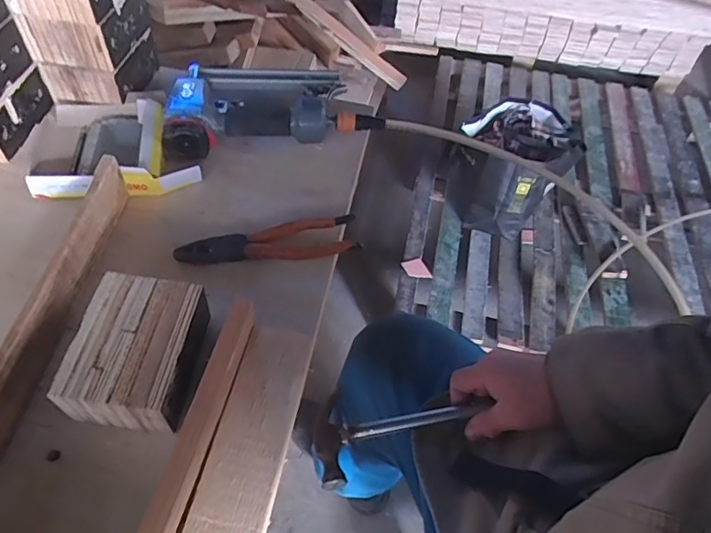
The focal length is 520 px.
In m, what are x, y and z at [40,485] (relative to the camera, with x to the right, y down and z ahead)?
(-0.256, 0.177, 0.422)

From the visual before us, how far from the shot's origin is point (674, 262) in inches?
50.80

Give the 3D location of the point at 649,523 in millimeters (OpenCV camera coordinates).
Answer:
(138, 121, 244)

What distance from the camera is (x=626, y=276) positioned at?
47.84 inches

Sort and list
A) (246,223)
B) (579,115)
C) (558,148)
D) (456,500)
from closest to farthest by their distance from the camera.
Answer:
(456,500) < (246,223) < (558,148) < (579,115)

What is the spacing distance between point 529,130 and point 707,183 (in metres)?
0.609

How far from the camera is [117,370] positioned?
1.381 ft

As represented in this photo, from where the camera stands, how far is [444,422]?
1.778 feet

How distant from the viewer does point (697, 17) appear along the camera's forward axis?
172.9 centimetres

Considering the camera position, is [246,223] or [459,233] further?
[459,233]

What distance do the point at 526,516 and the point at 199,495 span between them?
0.260 metres

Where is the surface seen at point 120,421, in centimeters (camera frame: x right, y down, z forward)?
(-20.2, 13.4, 44.7)

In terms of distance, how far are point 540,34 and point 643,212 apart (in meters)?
0.757

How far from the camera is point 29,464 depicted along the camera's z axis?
432mm

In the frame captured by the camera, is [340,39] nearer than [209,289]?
No

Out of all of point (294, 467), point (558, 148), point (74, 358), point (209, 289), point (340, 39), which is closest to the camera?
point (74, 358)

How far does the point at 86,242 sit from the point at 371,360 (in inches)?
14.05

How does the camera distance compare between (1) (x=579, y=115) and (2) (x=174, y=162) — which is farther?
(1) (x=579, y=115)

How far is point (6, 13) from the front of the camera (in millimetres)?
595

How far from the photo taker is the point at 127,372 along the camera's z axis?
1.380 ft

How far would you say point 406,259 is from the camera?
48.39 inches

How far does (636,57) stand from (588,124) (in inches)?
17.01

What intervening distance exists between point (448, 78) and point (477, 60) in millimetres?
136
